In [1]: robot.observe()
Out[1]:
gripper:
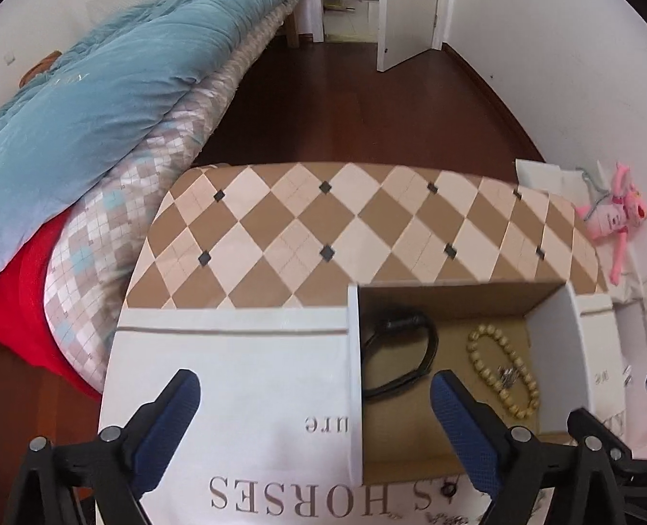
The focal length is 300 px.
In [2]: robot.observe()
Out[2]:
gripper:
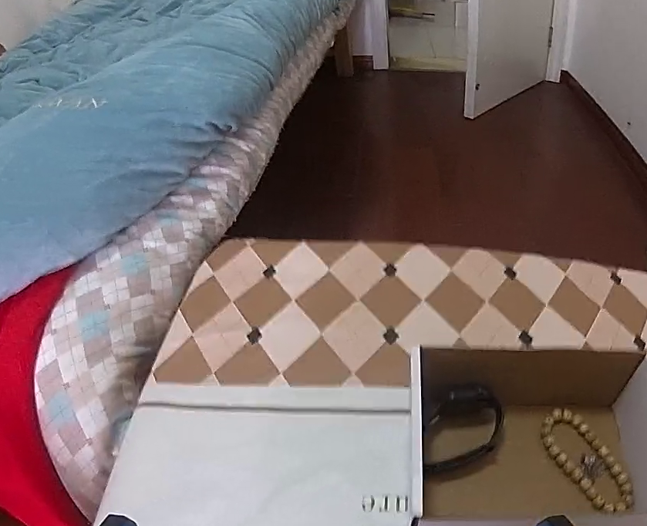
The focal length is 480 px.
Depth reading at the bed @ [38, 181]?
Its depth is about 0.427 metres.
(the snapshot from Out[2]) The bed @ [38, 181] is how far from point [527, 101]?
About 2.054 metres.
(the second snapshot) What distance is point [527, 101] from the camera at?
Approximately 1.950 metres.
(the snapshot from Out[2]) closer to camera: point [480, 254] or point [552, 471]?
The nearer one is point [552, 471].
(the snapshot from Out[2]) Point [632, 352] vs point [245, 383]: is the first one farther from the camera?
No
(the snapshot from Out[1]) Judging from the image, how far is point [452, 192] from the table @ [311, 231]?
It's about 0.172 metres.
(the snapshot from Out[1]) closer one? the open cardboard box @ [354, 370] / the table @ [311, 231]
The open cardboard box sits closer.
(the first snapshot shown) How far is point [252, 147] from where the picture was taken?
It's roughly 1.077 metres from the lens.
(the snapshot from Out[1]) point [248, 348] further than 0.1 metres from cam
Yes
